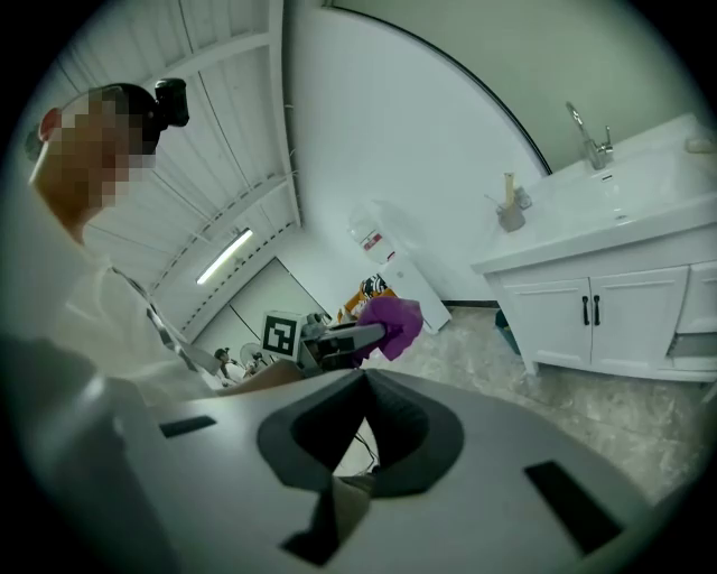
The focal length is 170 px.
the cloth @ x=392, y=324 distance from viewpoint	0.26 metres
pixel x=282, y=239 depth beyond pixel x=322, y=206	1.60 metres
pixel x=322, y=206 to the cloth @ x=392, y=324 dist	2.67 metres
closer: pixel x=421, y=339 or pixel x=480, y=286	pixel x=480, y=286
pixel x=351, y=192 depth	1.67 metres
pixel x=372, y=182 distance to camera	1.34 metres
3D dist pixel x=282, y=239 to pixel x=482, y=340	4.52 metres
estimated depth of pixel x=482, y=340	1.13 metres
